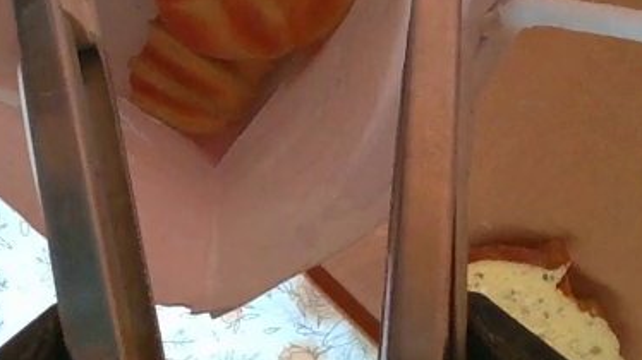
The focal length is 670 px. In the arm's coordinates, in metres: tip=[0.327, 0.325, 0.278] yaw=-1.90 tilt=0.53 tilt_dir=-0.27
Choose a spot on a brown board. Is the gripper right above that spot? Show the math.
Brown board: pixel (603, 134)
Where the gripper would land: (278, 196)
Error right in the picture ≈ 0.171 m
Error up in the picture ≈ 0.031 m
Picture right, in the arm's axes = (cos(yaw), sin(yaw)) = (cos(-1.90), sin(-1.90)) = (-0.323, -0.946)
Picture up, in the arm's axes = (-sin(yaw), cos(yaw)) = (0.946, -0.323)
Move = error right · picture right + error up · picture up = 0.171 · (-0.323, -0.946) + 0.031 · (0.946, -0.323) = (-0.026, -0.172) m
New position = tip + move = (0.327, 0.325) + (-0.026, -0.172) = (0.301, 0.153) m
Length of the move = √((-0.026)² + (-0.172)²) = 0.174 m
Lined up (within 0.02 m)? 0.174 ≥ 0.02, so no
